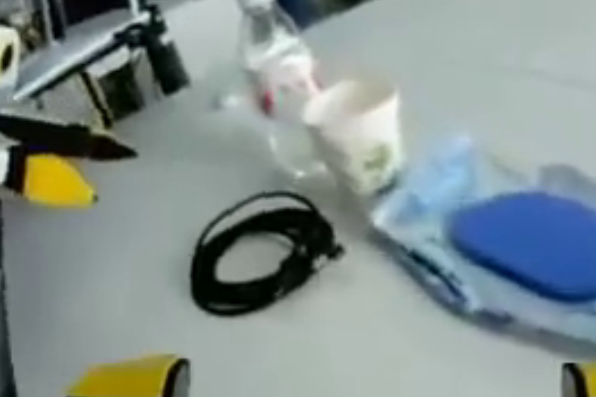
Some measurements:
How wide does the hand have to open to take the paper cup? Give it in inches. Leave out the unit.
2.4
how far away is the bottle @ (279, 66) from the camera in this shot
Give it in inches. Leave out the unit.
14.5
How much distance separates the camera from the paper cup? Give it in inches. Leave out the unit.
12.6
